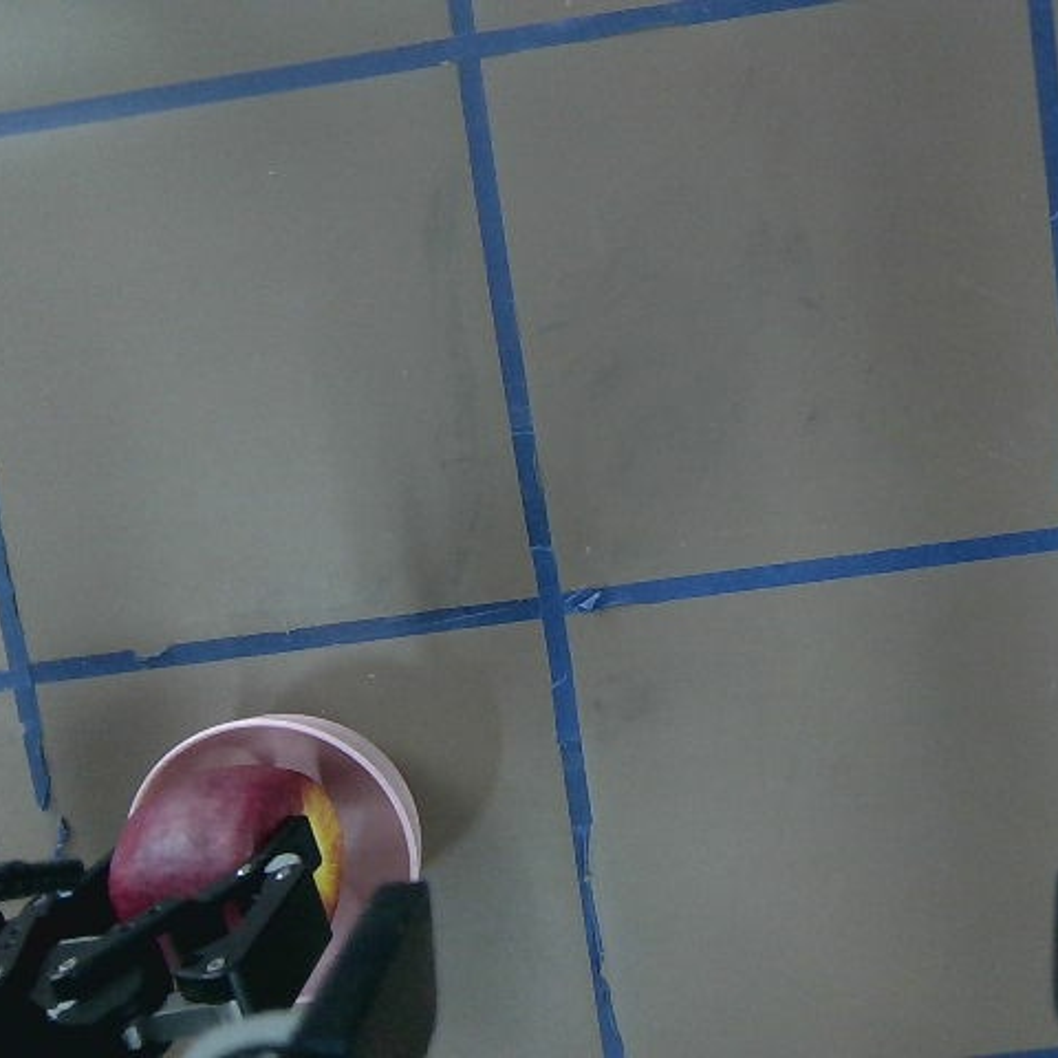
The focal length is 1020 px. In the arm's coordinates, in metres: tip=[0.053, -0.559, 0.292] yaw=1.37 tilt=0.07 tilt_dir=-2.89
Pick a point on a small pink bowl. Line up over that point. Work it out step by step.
Small pink bowl: at (380, 821)
Spot straight below the gripper: (714, 634)
Offset right in the picture ≈ -0.144 m
Offset up in the picture ≈ -0.073 m
Picture right, in the arm's axes = (cos(yaw), sin(yaw)) = (cos(1.37), sin(1.37)) = (0.199, 0.980)
Picture up, in the arm's axes = (-sin(yaw), cos(yaw)) = (-0.980, 0.199)
Move = offset right · picture right + offset up · picture up = -0.144 · (0.199, 0.980) + (-0.073) · (-0.980, 0.199) = (0.043, -0.156) m
Goal = tip + move = (0.053, -0.559) + (0.043, -0.156) = (0.096, -0.715) m
Length of the move = √(0.043² + (-0.156)²) = 0.162 m
Lined up to begin with (within 0.02 m)? 0.162 ≥ 0.02, so no
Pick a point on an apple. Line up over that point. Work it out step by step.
Apple: at (195, 832)
Spot straight below the gripper: (714, 634)
Offset right in the picture ≈ -0.189 m
Offset up in the picture ≈ -0.054 m
Picture right, in the arm's axes = (cos(yaw), sin(yaw)) = (cos(1.37), sin(1.37)) = (0.199, 0.980)
Picture up, in the arm's axes = (-sin(yaw), cos(yaw)) = (-0.980, 0.199)
Move = offset right · picture right + offset up · picture up = -0.189 · (0.199, 0.980) + (-0.054) · (-0.980, 0.199) = (0.015, -0.196) m
Goal = tip + move = (0.053, -0.559) + (0.015, -0.196) = (0.068, -0.755) m
Length of the move = √(0.015² + (-0.196)²) = 0.197 m
Lined up to begin with (within 0.02 m)? 0.197 ≥ 0.02, so no
